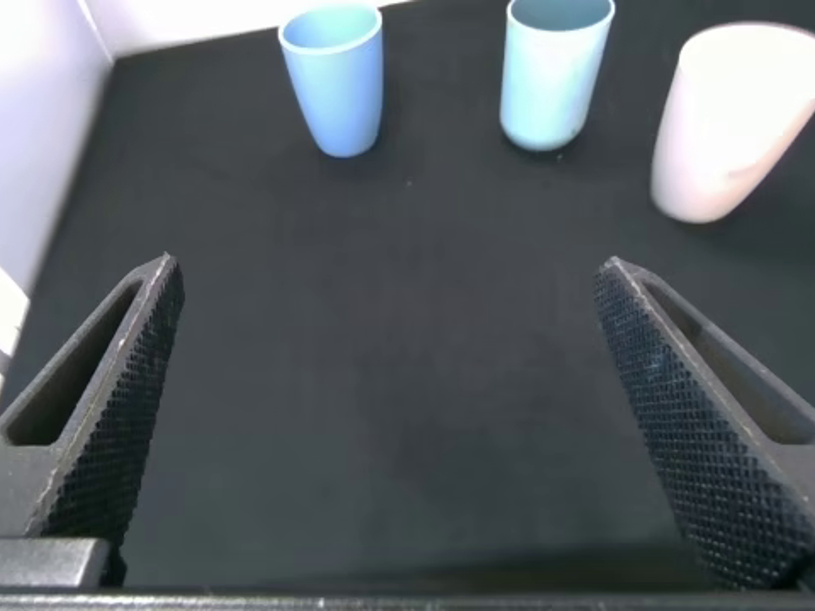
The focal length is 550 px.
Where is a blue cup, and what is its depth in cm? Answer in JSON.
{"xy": [333, 77], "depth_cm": 40.2}
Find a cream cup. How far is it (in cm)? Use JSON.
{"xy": [739, 119], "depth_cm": 30.9}
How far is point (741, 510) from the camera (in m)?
0.077
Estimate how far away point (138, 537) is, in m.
0.296
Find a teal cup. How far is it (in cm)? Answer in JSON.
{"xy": [554, 72], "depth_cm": 37.9}
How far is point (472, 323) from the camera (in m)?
0.349
